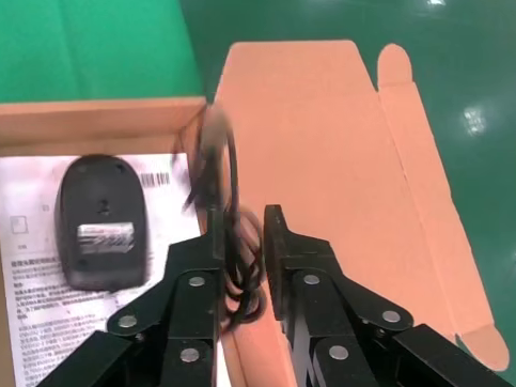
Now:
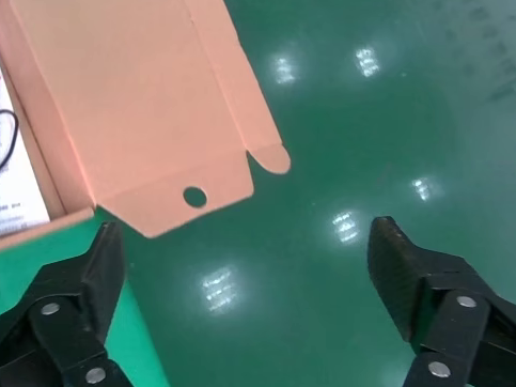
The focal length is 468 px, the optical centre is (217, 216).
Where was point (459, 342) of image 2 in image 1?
on the gripper
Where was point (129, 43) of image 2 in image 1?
[345, 209]
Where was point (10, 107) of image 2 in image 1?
hidden
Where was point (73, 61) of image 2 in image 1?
hidden
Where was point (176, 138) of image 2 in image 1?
hidden
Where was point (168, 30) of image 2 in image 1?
[383, 189]
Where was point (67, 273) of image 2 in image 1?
on the gripper
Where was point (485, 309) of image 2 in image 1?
on the gripper
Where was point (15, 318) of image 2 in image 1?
on the gripper
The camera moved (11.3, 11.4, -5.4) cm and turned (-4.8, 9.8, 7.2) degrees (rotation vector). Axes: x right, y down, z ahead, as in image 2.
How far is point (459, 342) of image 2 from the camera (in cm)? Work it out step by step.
Match in image 1: it moves with the camera, so can't triangulate
Depth ≈ 9.2 cm
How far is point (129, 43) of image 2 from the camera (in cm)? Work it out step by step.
Match in image 1: (345, 209)
Lens distortion: small
Corrected for the turn = (345, 209) rotated by (4.8, -9.8, -7.2) degrees = (258, 160)
Parallax in x = 258 − 129 = 129 px
Pixels from centre = 258 − 217 = 41 px
Depth = (focal length × move right − pixels from centre × move ahead) ÷ parallax = (468 × 11.3 − 41 × (-5.4)) ÷ 129 = (5288.4 − (-221.4)) ÷ 129 = 5509.8 ÷ 129 = 42.7 cm
